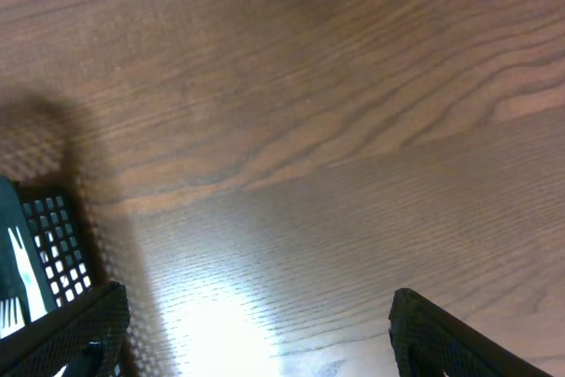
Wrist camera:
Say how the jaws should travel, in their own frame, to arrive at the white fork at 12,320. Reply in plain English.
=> Go 23 centimetres left, 17 centimetres down and 16 centimetres forward.
